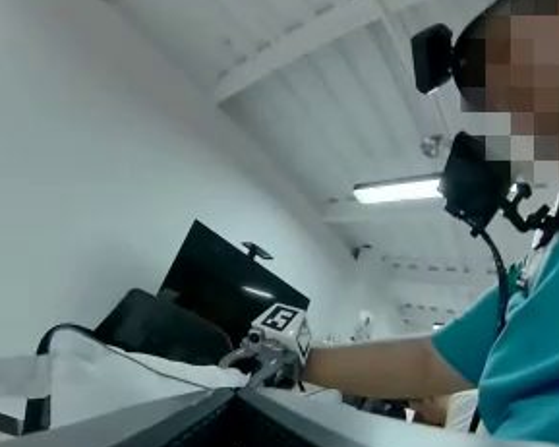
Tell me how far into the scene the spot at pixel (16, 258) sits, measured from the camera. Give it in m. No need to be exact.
1.2
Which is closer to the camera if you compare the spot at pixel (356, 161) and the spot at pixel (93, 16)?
spot at pixel (93, 16)
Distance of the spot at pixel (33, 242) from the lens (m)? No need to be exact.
1.2
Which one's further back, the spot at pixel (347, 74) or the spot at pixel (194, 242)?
spot at pixel (347, 74)
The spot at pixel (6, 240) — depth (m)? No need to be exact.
1.1
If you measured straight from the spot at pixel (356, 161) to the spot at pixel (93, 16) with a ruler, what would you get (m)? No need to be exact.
2.3
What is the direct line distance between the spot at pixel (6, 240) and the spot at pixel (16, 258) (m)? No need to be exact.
0.1
